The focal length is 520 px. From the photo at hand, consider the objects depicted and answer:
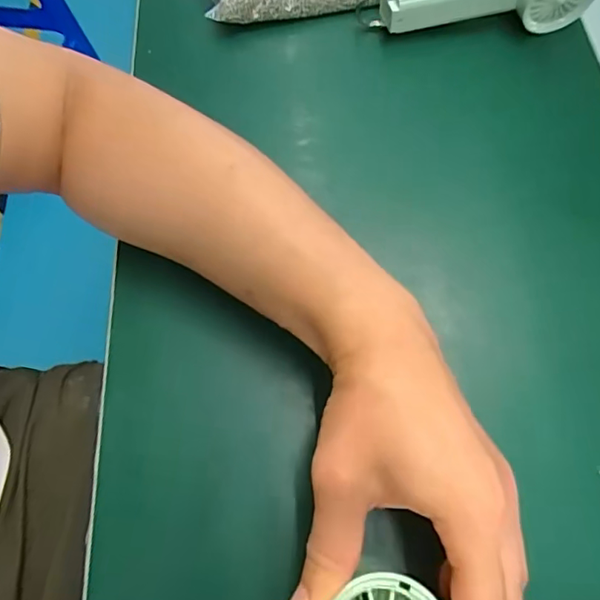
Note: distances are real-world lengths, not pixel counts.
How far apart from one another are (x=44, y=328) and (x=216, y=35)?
2.948ft

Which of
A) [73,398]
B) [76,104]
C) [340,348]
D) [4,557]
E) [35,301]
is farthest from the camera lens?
[35,301]

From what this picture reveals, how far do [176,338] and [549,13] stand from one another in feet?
1.307

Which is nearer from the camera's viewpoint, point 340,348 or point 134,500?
point 340,348

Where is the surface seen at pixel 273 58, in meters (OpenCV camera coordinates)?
(-0.025, -0.224, 0.458)

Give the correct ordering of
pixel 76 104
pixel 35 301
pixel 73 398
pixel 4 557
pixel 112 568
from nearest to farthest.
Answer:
pixel 76 104 < pixel 112 568 < pixel 4 557 < pixel 73 398 < pixel 35 301

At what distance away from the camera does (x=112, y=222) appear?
314mm

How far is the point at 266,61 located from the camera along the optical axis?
18.21 inches

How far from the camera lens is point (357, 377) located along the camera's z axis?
240 mm

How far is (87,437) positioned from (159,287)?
0.168m

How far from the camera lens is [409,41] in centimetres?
42.3

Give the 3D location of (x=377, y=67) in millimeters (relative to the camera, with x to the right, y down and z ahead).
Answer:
(71, -214, 452)

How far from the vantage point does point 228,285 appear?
301mm

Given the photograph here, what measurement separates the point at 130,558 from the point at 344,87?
16.41 inches

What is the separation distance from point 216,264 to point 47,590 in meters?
0.296

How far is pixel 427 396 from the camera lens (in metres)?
0.237

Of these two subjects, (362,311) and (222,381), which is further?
(222,381)

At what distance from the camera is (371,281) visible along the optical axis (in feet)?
0.864

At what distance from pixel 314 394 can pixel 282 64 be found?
12.28 inches

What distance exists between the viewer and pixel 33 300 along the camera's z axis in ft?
3.760

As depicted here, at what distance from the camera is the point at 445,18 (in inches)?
16.28

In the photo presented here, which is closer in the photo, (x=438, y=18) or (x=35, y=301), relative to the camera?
(x=438, y=18)

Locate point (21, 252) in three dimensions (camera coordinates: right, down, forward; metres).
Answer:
(-0.607, -0.108, 1.149)
